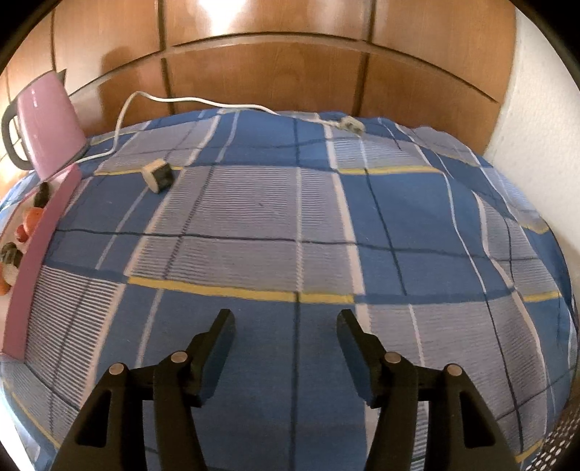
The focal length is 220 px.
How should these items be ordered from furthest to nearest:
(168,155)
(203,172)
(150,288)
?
(168,155) → (203,172) → (150,288)

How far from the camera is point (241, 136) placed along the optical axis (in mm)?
291

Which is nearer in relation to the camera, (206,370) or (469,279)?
(206,370)

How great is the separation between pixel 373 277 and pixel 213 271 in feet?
0.37

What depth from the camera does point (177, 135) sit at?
305 millimetres

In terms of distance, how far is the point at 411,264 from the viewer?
0.16 metres

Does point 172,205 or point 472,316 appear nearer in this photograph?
point 472,316

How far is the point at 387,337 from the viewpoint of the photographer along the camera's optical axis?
0.391ft

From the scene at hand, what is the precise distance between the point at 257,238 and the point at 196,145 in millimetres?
200

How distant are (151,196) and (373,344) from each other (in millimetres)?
238

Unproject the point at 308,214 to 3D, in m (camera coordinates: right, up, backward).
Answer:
(0.016, 0.018, -0.191)

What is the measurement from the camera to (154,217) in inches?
7.21

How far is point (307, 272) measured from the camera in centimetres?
15.1

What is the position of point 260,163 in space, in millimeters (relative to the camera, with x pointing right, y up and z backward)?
(-34, 83, -245)

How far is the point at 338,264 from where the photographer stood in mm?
157

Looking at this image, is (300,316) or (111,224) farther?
(111,224)

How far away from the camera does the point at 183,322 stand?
0.12m

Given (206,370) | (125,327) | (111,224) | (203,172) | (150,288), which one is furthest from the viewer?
(203,172)

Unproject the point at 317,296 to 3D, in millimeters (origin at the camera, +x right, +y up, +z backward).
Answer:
(18, -39, -139)

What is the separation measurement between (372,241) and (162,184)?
211mm

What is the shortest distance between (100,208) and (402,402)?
0.30 m

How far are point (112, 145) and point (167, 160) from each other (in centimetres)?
20.8

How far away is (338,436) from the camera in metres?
0.08
